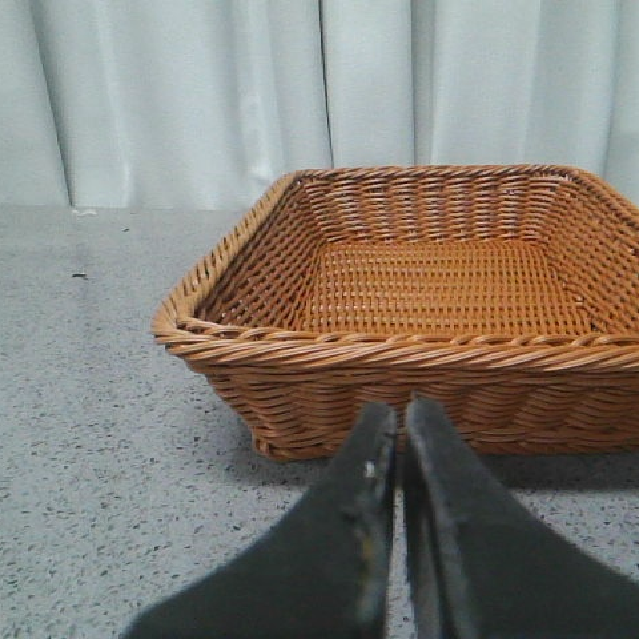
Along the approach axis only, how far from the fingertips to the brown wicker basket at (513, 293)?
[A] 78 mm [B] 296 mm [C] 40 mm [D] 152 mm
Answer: [B] 296 mm
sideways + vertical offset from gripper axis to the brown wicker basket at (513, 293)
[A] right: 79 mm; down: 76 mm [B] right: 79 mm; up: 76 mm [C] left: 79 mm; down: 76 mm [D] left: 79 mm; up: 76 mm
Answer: [A] right: 79 mm; down: 76 mm
